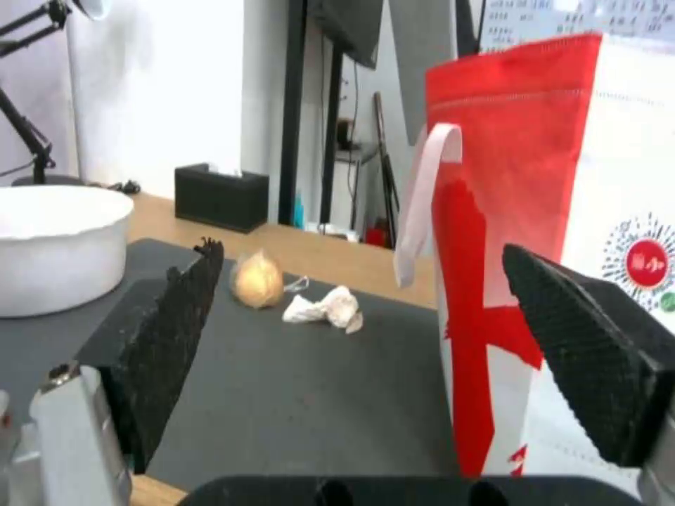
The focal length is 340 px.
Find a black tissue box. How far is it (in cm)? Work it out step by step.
Pixel: (216, 199)
Edges: (175, 188), (267, 206)
Span in pixels = √((267 − 175)² + (206 − 188)²) = 94 px
Actual span ≈ 22.7 cm
Distance = focal length × actual span ÷ span in pixels = 340 × 22.7 ÷ 94 = 82.1 cm
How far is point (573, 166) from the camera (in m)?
0.22
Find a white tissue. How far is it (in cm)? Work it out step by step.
Pixel: (338, 308)
Edges: (292, 300), (359, 312)
Span in pixels = √((359 − 292)² + (312 − 300)²) = 68 px
Actual span ≈ 10.6 cm
Distance = focal length × actual span ÷ span in pixels = 340 × 10.6 ÷ 68 = 53.0 cm
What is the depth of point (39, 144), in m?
0.86
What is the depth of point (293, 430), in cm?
35.8
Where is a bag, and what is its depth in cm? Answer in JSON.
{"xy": [545, 157], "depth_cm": 22.7}
